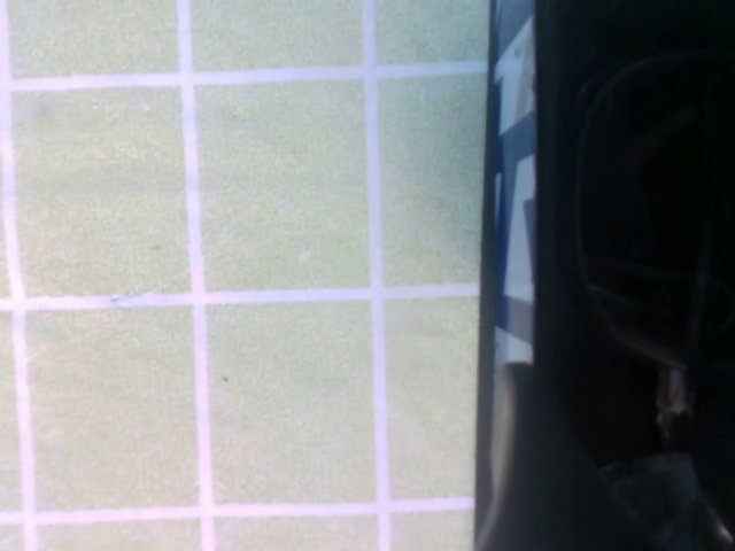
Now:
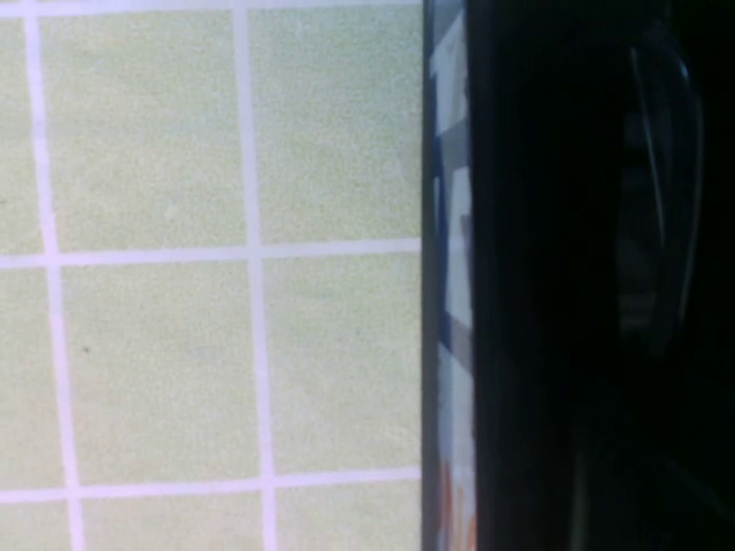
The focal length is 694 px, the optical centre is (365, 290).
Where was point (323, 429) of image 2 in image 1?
[436, 458]
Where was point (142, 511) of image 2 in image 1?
[269, 530]
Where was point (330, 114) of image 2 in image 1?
[448, 170]
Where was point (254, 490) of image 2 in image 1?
[371, 514]
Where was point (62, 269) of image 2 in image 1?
[207, 306]
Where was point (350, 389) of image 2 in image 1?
[462, 421]
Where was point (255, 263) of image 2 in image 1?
[377, 303]
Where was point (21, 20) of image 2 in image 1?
[179, 88]
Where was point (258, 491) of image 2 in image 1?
[375, 515]
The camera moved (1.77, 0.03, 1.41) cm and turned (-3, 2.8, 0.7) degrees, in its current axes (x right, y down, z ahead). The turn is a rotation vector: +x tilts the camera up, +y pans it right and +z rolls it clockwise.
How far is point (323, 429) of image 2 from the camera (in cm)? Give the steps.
Same point in image 1: (436, 458)
Lens distortion: small
With the camera's turn undone = (436, 458) rotated by (3, -2.8, -0.7) degrees = (403, 419)
Parallax in x = 403 - 323 = 80 px
Pixels from centre = 403 - 365 = 38 px
Depth = (focal length × move right - pixels from centre × move ahead) / parallax = (694 × 1.77 - 38 × 1.41) / 80 = (1228.38 - 53.58) / 80 = 1174.8 / 80 = 14.7 cm
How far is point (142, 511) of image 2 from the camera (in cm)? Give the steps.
Same point in image 1: (269, 530)
Lens distortion: small
With the camera's turn undone = (269, 530) rotated by (3, -2.8, -0.7) degrees = (239, 493)
Parallax in x = 239 - 142 = 97 px
Pixels from centre = 239 - 365 = -126 px
Depth = (focal length × move right - pixels from centre × move ahead) / parallax = (694 × 1.77 - (-126) × 1.41) / 97 = (1228.38 - (-177.66)) / 97 = 1406.04 / 97 = 14.5 cm
